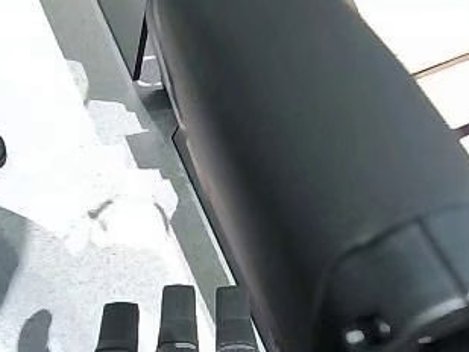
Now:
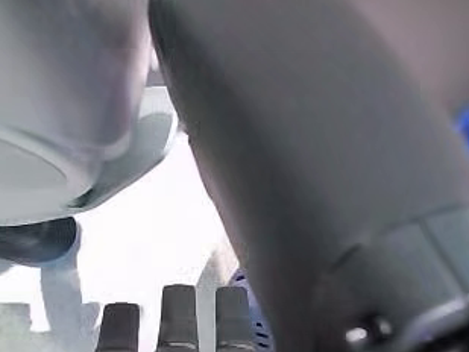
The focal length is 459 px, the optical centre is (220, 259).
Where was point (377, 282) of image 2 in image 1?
on the gripper
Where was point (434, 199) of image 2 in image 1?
on the gripper
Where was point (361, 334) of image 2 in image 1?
on the gripper
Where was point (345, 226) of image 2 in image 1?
on the gripper
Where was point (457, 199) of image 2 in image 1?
on the gripper
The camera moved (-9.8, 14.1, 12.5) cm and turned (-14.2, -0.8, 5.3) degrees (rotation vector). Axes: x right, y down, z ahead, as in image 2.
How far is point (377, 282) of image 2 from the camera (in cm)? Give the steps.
Same point in image 1: it moves with the camera, so can't triangulate
Depth: about 5.5 cm
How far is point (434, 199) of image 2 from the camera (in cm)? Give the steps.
Same point in image 1: it moves with the camera, so can't triangulate
Depth: about 5.7 cm
